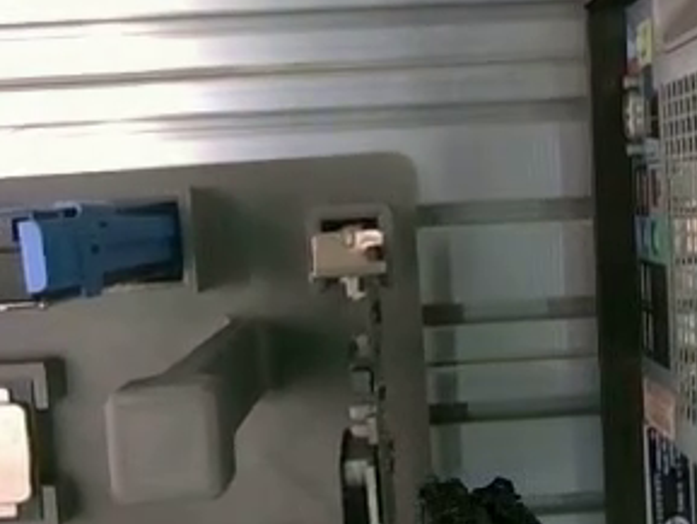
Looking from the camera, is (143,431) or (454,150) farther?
(454,150)

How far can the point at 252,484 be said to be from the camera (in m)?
0.383

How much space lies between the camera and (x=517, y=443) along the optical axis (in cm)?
38.2

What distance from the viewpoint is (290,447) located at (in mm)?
382

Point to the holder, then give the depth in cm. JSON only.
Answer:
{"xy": [143, 271], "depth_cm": 30.8}

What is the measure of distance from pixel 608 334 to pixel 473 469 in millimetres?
79

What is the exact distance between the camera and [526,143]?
37.3cm

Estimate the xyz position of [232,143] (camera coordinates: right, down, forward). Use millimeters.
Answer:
(-45, -47, 381)

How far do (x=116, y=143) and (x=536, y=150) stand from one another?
0.546ft

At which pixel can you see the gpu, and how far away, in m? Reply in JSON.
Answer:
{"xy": [360, 472], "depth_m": 0.307}

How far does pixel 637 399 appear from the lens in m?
0.360

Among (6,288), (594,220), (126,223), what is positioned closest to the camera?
(6,288)

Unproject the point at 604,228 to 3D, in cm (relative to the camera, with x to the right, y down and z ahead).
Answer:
(9.8, -1.3, 35.6)

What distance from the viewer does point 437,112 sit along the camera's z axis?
375 millimetres

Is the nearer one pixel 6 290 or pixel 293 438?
pixel 6 290

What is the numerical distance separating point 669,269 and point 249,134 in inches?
6.68

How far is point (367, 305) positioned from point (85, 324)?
5.38 inches

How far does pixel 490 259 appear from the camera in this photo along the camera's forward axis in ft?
1.240

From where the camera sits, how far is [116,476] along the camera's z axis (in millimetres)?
240
